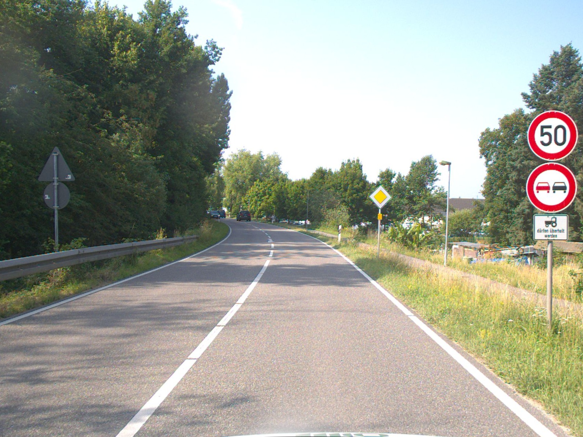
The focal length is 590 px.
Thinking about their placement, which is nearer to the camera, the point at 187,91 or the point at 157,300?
the point at 157,300

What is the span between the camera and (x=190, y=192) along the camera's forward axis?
51.6 meters

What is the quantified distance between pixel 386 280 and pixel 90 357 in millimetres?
8987

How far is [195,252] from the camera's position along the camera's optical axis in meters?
26.1

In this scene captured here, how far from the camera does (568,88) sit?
5921 centimetres

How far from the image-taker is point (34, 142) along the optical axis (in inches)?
988

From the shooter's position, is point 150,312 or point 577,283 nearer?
point 150,312

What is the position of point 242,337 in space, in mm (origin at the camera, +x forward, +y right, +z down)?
(7935, -660, 1527)

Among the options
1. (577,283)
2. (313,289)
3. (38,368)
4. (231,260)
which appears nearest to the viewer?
(38,368)

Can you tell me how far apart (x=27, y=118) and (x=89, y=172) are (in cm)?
1003

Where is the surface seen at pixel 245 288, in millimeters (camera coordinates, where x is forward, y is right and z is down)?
(13207, -1017, 1506)

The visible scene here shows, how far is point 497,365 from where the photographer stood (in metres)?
6.36

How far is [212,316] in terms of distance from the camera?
9.50 meters

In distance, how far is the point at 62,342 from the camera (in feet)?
24.7

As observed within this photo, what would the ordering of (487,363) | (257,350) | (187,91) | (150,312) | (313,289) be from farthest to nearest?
(187,91)
(313,289)
(150,312)
(257,350)
(487,363)

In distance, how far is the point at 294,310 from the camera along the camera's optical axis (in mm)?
10186

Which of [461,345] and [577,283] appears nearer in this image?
[461,345]

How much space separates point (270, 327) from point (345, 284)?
6126 millimetres

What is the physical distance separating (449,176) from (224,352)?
72.8 feet

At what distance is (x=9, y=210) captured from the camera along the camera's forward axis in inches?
939

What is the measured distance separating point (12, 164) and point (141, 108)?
16.1m

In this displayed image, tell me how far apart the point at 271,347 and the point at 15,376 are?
2806 mm

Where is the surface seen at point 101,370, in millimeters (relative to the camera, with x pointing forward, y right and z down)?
(6127, -1957, 1494)
